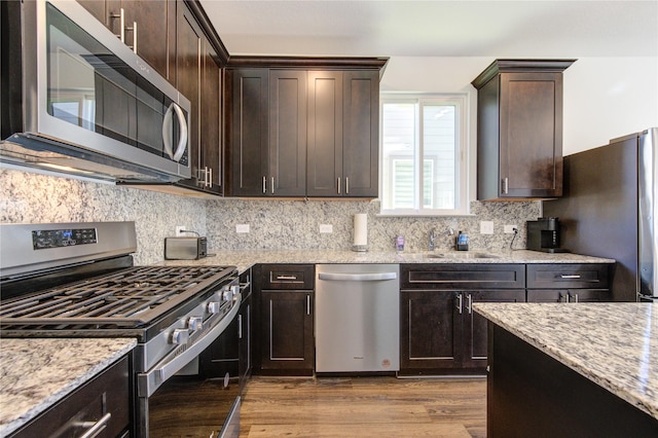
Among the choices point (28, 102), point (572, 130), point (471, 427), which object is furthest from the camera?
point (572, 130)

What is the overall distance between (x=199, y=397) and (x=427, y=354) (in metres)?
1.70

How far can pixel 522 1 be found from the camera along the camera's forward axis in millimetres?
2086

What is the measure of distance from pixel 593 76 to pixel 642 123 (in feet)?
2.08

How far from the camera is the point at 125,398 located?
0.76 meters

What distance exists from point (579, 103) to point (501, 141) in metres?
1.05

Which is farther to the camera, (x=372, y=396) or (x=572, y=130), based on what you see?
(x=572, y=130)

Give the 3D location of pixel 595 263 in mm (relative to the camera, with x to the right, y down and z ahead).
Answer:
(1973, 331, 2266)

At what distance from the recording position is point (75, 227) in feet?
4.40

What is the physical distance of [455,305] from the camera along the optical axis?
89.7 inches

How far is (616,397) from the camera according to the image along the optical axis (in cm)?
70

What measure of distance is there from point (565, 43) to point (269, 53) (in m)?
2.56

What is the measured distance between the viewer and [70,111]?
841 mm

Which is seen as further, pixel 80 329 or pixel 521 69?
pixel 521 69

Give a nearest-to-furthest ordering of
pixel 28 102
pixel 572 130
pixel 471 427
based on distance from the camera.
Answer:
pixel 28 102
pixel 471 427
pixel 572 130

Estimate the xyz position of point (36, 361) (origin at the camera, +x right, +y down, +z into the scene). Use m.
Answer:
(-0.61, 0.30, 0.64)

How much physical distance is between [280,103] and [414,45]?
128cm

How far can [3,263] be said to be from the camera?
3.39 feet

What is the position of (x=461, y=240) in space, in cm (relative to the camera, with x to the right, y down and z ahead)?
(122, 19, 282)

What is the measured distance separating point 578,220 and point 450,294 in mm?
1273

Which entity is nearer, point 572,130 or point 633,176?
point 633,176

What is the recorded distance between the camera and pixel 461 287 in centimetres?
229

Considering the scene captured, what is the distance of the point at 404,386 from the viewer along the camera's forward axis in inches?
87.0
